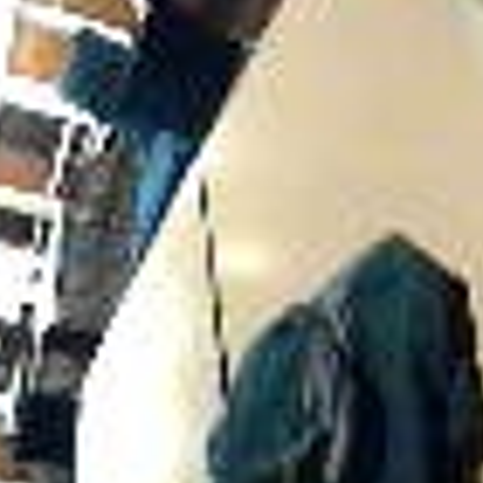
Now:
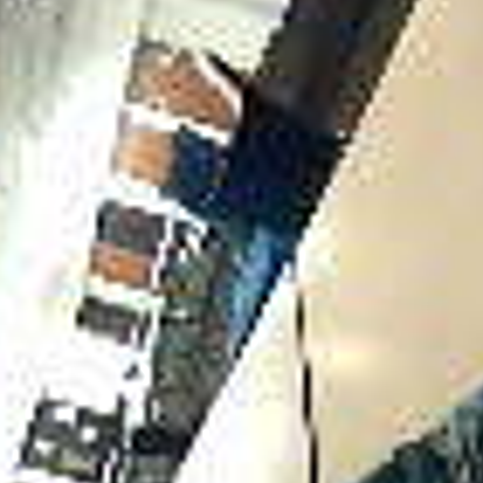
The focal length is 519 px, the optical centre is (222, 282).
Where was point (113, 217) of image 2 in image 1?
[11, 120]
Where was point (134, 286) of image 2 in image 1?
[31, 190]
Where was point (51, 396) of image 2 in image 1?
out of view
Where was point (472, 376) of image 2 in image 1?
[347, 254]
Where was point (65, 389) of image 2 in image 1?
out of view
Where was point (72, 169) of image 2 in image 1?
out of view
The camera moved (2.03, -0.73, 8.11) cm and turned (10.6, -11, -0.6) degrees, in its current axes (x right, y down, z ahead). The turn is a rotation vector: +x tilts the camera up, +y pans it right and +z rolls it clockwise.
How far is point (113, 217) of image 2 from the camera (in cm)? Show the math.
Match in image 1: (11, 120)
Lens distortion: too large to triangulate
Depth ~ 610.0 cm
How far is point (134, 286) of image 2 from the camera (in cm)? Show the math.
Match in image 1: (31, 190)
Lens distortion: too large to triangulate
Depth ~ 626.0 cm
